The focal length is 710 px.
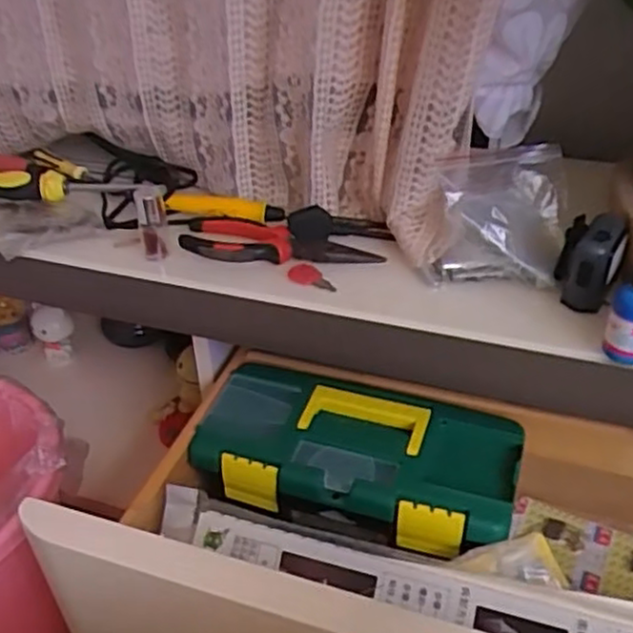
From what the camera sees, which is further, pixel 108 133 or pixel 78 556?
pixel 108 133

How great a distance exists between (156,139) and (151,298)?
15.6 cm

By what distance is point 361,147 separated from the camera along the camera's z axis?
1.882ft

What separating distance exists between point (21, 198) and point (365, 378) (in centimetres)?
33.0

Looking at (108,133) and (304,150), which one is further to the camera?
(108,133)

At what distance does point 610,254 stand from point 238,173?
30.6 cm

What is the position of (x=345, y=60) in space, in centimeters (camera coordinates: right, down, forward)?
(2.1, -18.6, 52.1)

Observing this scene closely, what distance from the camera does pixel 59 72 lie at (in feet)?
1.967

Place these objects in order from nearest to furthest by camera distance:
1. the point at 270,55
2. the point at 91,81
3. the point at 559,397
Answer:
the point at 559,397 → the point at 270,55 → the point at 91,81

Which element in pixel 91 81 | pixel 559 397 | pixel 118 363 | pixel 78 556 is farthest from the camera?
pixel 118 363

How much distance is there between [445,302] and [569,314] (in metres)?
0.085

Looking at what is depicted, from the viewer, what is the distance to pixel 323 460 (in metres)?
0.539

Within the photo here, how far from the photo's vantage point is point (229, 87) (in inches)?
22.03

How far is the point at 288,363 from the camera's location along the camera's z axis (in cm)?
63.1

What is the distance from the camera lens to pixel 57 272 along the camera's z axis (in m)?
0.567

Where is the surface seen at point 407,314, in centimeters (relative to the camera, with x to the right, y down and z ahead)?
(6.3, -0.2, 49.3)

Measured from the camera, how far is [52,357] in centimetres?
89.2

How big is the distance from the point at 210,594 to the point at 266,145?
355 millimetres

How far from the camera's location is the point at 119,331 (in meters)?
0.905

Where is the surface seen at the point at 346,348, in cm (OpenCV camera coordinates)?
(2.2, 2.3, 51.5)

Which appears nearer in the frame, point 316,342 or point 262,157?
point 316,342

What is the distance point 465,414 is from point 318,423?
0.400 ft

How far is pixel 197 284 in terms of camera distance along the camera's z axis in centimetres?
52.8
